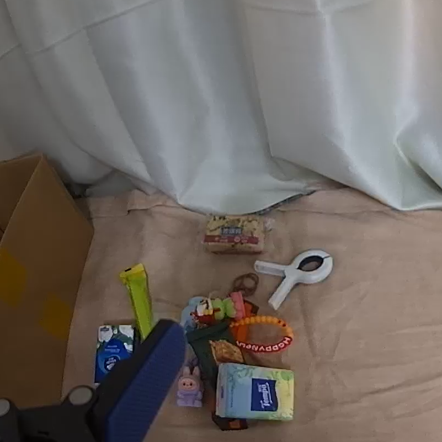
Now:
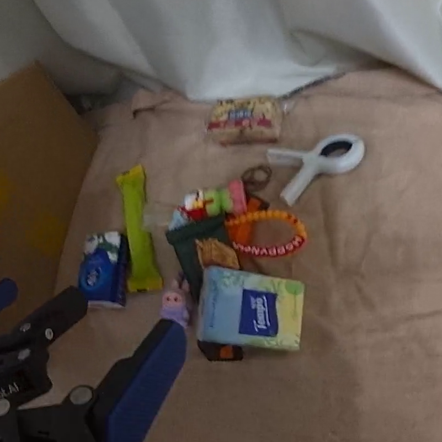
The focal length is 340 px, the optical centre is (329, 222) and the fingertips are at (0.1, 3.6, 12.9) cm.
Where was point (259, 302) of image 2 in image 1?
[264, 387]
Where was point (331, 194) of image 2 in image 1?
[308, 300]
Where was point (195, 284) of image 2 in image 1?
[210, 374]
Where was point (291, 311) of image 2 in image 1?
[286, 392]
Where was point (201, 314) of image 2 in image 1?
[219, 397]
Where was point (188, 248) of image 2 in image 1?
[204, 347]
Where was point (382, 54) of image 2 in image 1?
[345, 180]
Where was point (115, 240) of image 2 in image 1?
[129, 333]
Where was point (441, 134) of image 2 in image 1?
[391, 247]
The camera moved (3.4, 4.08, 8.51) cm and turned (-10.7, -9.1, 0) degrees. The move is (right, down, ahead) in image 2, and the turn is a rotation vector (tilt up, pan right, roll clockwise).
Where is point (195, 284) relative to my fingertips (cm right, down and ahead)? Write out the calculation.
Same point in image 1: (210, 374)
Lens distortion: too large to triangulate
Depth by eye ≈ 23.6 cm
Right of the camera ≈ -10.0 cm
Down from the camera ≈ 4.6 cm
From the fingertips = (right, down, depth) - fingertips = (-10.0, 4.6, 23.6) - (0.1, 3.6, 12.9) = (-10.1, 1.0, 10.7) cm
Is that point where the fingertips would close? no
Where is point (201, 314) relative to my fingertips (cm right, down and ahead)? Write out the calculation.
Same point in image 1: (219, 397)
Lens distortion: too large to triangulate
Depth by eye ≈ 20.5 cm
Right of the camera ≈ -8.4 cm
Down from the camera ≈ 6.0 cm
From the fingertips = (right, down, depth) - fingertips = (-8.4, 6.0, 20.5) - (0.1, 3.6, 12.9) = (-8.5, 2.4, 7.6) cm
Is that point where the fingertips would close? no
